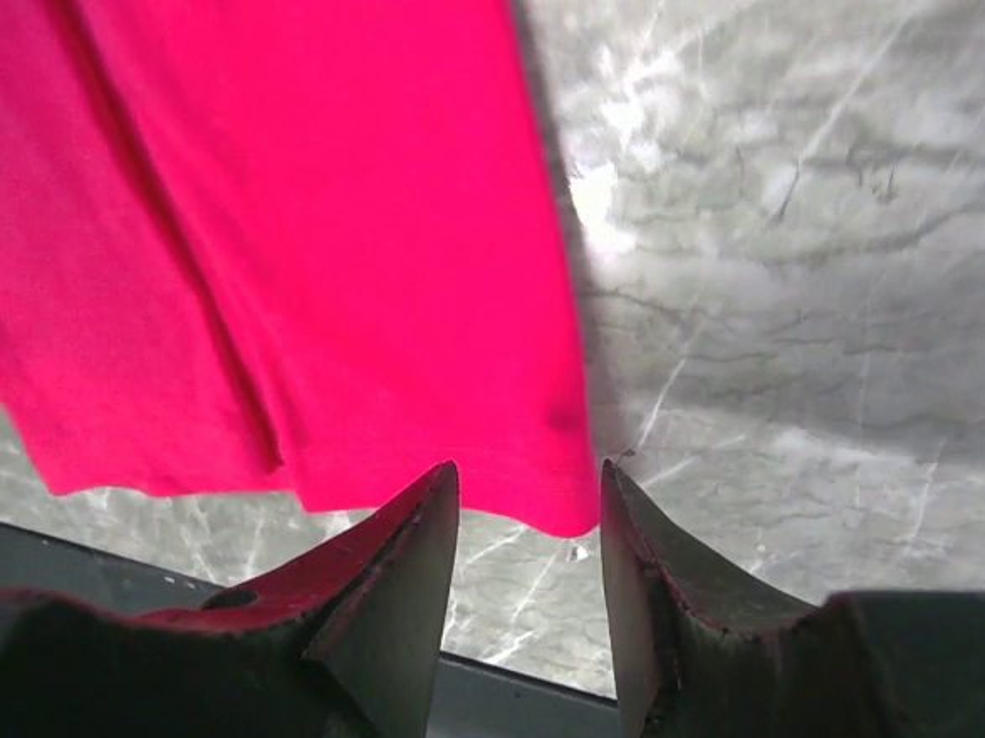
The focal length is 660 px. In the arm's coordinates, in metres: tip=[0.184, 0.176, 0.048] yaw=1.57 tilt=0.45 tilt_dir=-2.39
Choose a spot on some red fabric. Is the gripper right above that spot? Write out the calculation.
Red fabric: at (286, 275)
Going straight down, the gripper lands at: (568, 409)
Error right in the image ≈ -0.084 m
Error up in the image ≈ 0.027 m
Image right, in the arm's axes = (cos(yaw), sin(yaw)) = (cos(1.57), sin(1.57)) = (0.001, 1.000)
Image up, in the arm's axes = (-sin(yaw), cos(yaw)) = (-1.000, 0.001)
Move = error right × image right + error up × image up = -0.084 × (0.001, 1.000) + 0.027 × (-1.000, 0.001) = (-0.027, -0.084) m
Goal = tip + move = (0.184, 0.176) + (-0.027, -0.084) = (0.157, 0.092) m
Distance to move = √((-0.027)² + (-0.084)²) = 0.088 m
Lined up (within 0.02 m)? 0.088 ≥ 0.02, so no
